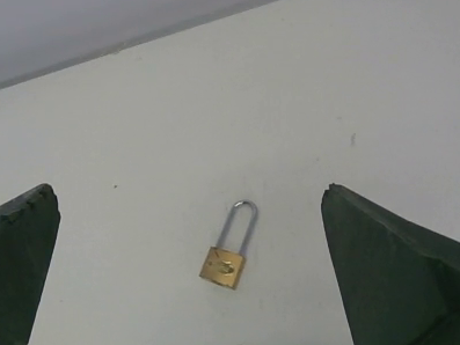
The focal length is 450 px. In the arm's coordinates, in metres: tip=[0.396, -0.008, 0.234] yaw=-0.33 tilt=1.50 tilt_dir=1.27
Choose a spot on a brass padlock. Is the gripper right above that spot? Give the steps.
Brass padlock: at (223, 264)
Spot straight below the gripper: (302, 333)
Gap right in the picture ~ -0.053 m
Gap up in the picture ~ 0.053 m
Picture right, in the arm's axes = (cos(yaw), sin(yaw)) = (cos(-0.33), sin(-0.33)) = (0.946, -0.324)
Picture up, in the arm's axes = (-sin(yaw), cos(yaw)) = (0.324, 0.946)
Move = gap right * picture right + gap up * picture up = -0.053 * (0.946, -0.324) + 0.053 * (0.324, 0.946) = (-0.033, 0.067) m
Goal = tip + move = (0.396, -0.008) + (-0.033, 0.067) = (0.363, 0.059) m
Distance to move = sqrt((-0.033)**2 + 0.067**2) = 0.075 m
Lined up (within 0.02 m)? 0.075 >= 0.02, so no
